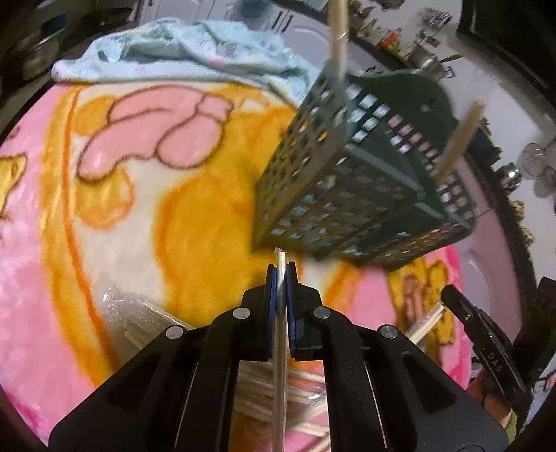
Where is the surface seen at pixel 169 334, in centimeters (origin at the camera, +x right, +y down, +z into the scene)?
(-3.9, 4.1, 6.2)

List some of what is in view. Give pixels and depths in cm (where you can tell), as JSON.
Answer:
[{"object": "pale wrapped chopstick", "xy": [279, 334]}, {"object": "dark green perforated utensil caddy", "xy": [351, 181], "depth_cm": 9.5}, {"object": "light blue towel", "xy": [180, 52], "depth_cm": 22.2}]

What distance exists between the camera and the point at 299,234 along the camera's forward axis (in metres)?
0.147

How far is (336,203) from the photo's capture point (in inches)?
4.42

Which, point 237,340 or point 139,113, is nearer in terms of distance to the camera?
point 237,340

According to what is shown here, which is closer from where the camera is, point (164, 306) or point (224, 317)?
point (224, 317)

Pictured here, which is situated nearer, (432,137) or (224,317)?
(224,317)

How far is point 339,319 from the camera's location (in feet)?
0.240

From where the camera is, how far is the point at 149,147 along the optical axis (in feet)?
0.516

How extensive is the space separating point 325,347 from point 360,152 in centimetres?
7.6

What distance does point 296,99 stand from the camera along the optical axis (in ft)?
0.917

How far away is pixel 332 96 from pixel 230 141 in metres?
0.134

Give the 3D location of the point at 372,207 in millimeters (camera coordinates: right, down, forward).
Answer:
(54, -8, 114)

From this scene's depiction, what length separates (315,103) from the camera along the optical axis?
0.351ft

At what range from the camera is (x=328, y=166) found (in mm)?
86

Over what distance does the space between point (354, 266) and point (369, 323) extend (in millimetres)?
59

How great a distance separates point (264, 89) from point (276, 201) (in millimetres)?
239

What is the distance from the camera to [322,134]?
3.76 inches
